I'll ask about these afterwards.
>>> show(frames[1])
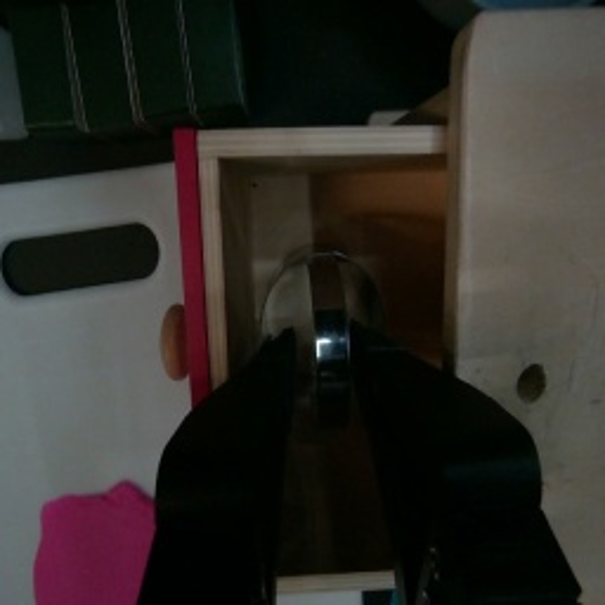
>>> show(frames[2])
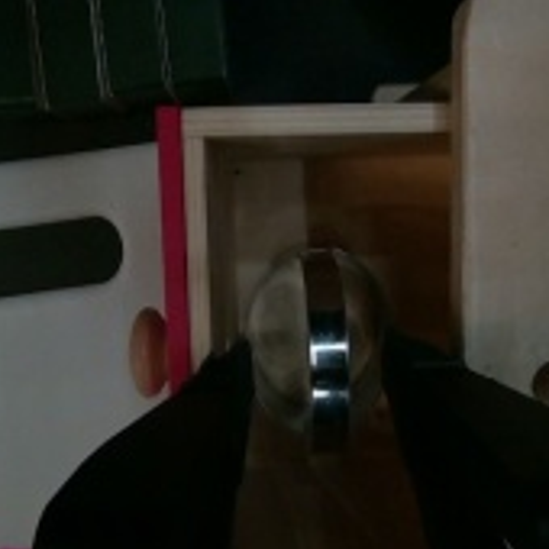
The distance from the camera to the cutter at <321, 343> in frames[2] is 151 mm.
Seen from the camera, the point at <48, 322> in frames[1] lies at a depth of 199 mm.
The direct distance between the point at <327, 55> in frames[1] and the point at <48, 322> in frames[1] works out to 184 mm.
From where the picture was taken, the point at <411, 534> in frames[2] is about 171 mm away.
